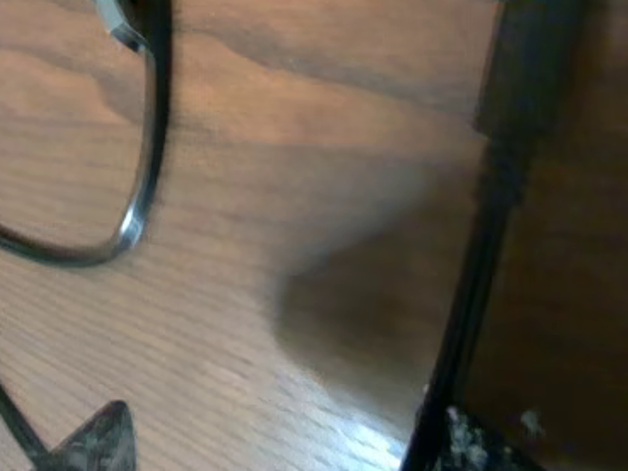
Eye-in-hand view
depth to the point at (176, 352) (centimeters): 13.1
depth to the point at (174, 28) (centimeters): 11.9
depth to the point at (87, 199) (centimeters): 14.2
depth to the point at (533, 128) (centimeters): 8.3
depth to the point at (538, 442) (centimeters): 8.8
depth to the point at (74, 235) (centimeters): 14.8
